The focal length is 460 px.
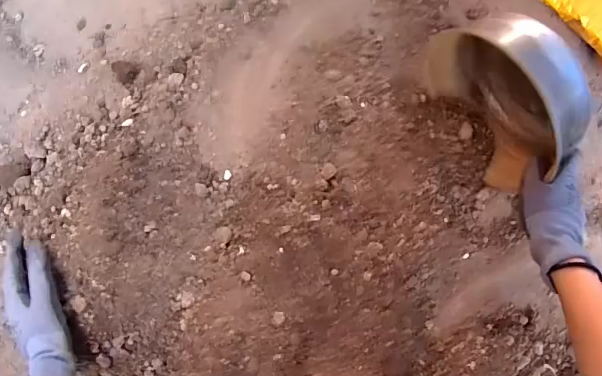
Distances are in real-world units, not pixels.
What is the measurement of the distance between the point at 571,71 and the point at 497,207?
0.212 meters

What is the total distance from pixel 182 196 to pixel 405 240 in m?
0.247

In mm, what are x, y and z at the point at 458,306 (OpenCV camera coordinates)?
(189, 139, 517)

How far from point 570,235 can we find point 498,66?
247 millimetres

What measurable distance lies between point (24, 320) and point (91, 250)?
10.3cm

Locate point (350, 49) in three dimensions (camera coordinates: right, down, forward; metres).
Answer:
(0.062, -0.177, 0.566)

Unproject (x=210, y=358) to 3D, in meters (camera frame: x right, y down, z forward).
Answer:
(-0.089, 0.165, 0.423)

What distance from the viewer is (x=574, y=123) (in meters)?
0.400

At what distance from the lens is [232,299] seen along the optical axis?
17.82 inches

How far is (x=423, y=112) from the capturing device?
52.5 centimetres

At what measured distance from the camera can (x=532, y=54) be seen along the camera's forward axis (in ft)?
1.269

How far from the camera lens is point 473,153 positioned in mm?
526

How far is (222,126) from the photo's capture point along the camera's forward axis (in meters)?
0.552

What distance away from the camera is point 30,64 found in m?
0.521

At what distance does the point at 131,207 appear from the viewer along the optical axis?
449mm

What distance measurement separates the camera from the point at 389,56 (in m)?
0.577
